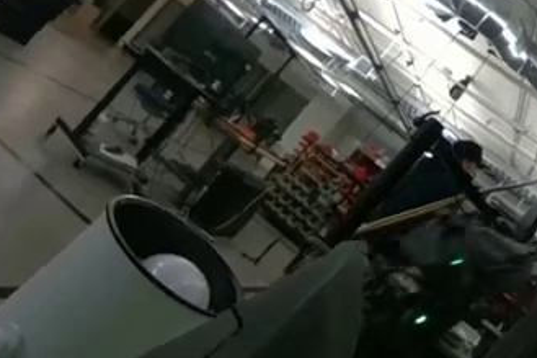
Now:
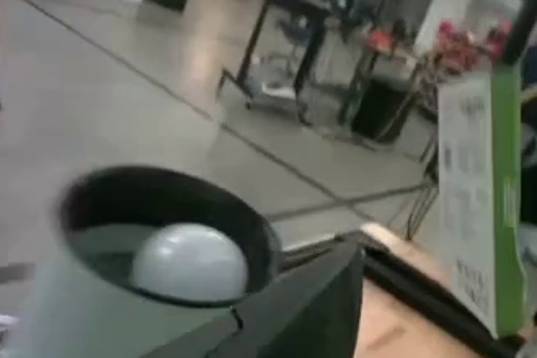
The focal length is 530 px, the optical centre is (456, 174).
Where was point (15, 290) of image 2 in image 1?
out of view
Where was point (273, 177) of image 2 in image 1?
hidden
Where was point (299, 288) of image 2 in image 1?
on the gripper
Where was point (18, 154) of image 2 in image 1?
out of view
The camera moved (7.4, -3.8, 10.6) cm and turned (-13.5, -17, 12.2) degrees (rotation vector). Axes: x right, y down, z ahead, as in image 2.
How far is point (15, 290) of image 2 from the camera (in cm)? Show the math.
Same point in image 1: out of view, so can't triangulate
Depth ≈ 151.2 cm
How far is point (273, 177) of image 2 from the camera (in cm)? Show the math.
Same point in image 1: hidden, so can't triangulate
Depth ≈ 302.2 cm
